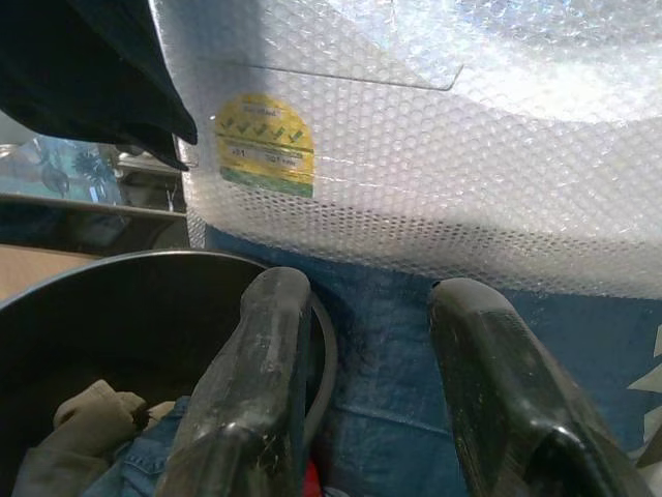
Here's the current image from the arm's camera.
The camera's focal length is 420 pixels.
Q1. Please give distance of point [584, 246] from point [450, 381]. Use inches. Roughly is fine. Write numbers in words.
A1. twelve inches

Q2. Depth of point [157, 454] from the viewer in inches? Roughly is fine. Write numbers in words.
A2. fourteen inches

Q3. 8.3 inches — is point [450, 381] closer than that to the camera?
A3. yes

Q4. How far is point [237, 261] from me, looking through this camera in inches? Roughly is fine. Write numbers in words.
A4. sixteen inches

